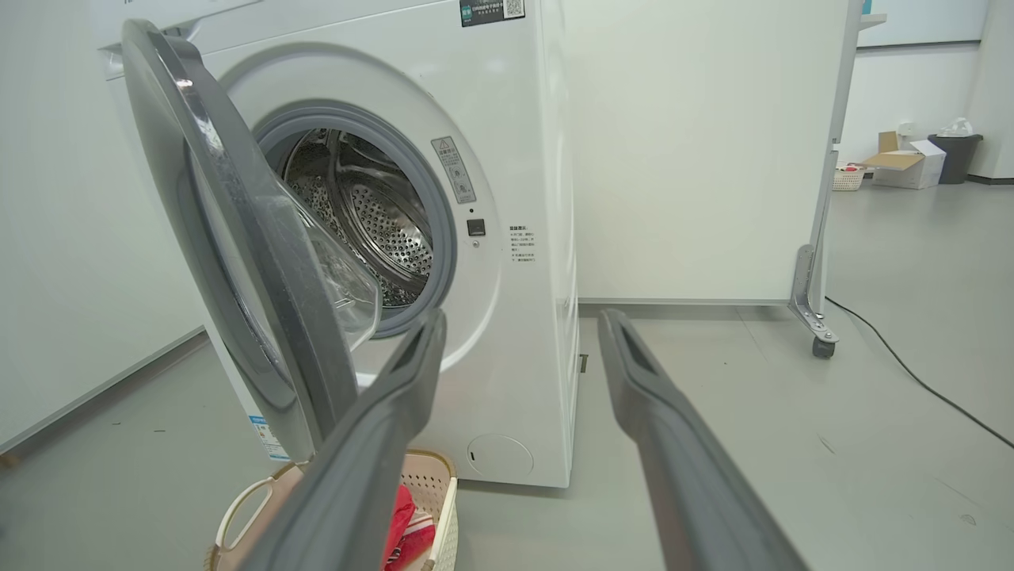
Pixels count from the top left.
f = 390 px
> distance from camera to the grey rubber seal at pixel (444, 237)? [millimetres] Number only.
461
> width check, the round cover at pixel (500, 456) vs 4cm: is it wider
Yes
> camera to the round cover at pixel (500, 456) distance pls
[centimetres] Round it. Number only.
57
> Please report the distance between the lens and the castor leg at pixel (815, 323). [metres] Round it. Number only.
0.84
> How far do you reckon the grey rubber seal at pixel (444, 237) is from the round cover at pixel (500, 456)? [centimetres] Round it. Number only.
33
